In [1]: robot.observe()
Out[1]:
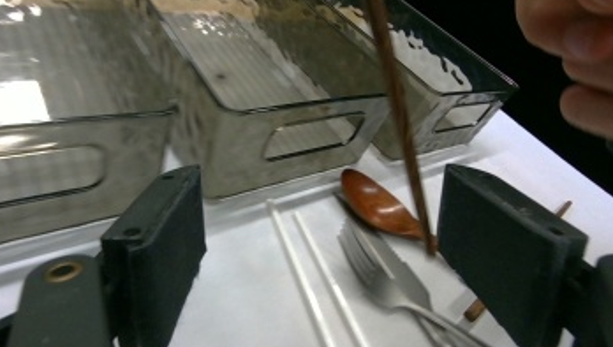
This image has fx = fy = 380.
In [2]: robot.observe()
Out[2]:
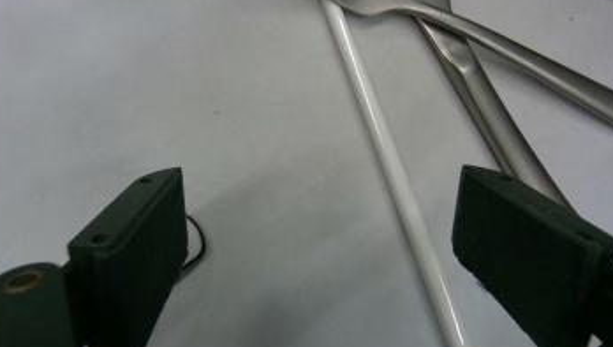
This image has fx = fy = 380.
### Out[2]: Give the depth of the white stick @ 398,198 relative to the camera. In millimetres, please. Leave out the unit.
135

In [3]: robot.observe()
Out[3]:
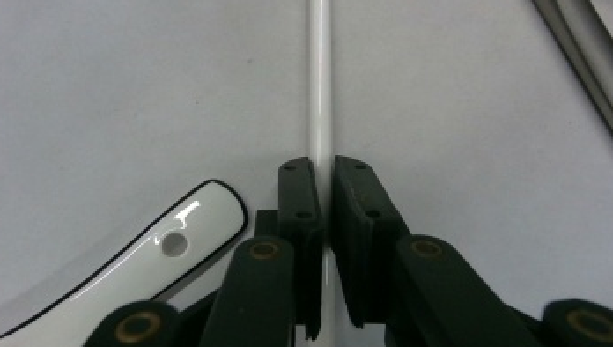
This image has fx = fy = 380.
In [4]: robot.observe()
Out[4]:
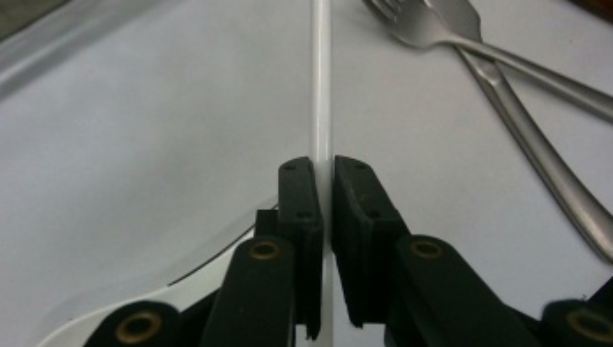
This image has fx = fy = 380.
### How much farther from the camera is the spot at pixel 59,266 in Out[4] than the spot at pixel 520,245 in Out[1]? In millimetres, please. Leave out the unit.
81

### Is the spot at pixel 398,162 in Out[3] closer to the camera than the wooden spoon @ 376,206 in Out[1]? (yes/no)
yes

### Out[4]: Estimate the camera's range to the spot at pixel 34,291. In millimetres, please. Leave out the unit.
154

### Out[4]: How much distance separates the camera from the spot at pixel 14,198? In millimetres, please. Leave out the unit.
158

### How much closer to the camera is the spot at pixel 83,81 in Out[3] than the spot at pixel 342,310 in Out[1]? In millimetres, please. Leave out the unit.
123

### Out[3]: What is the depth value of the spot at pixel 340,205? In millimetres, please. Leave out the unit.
85

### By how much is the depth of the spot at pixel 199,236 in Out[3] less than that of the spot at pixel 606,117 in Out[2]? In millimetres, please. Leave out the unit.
45

